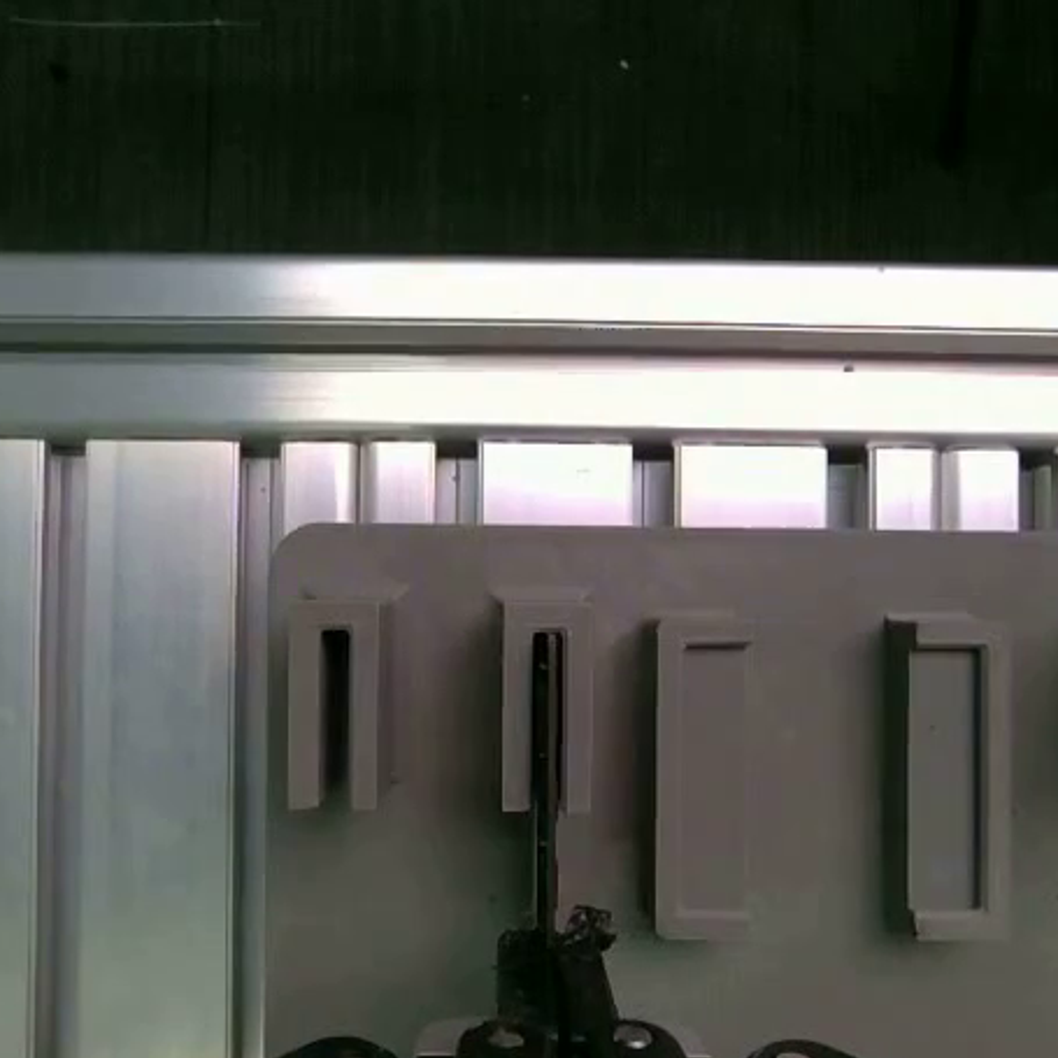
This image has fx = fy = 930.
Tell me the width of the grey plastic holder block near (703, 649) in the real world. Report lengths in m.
0.02 m
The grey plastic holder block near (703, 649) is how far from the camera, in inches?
7 in
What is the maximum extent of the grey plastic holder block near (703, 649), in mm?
59 mm
